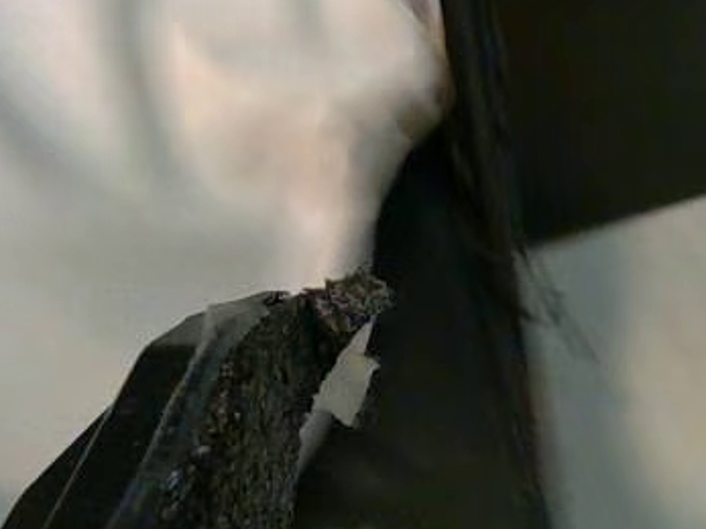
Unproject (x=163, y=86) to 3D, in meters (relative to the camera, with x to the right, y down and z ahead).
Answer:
(-0.054, -0.051, 0.241)

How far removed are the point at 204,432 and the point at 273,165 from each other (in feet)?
0.62

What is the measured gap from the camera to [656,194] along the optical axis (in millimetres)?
834

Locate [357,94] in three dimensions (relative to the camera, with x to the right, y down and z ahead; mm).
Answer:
(2, -58, 280)

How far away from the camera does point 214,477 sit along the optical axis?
7.3cm

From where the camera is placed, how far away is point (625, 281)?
755 millimetres

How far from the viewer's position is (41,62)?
22.2 cm

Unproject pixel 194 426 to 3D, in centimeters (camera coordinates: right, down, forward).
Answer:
(-1.3, 1.3, 7.1)

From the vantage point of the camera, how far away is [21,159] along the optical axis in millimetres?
203

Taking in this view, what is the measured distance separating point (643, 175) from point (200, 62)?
67.7cm

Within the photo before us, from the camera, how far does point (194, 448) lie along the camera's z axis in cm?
6.9

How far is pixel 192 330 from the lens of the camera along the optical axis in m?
0.08

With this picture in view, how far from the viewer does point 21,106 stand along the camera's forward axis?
21.1 cm

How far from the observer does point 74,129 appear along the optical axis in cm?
21.8
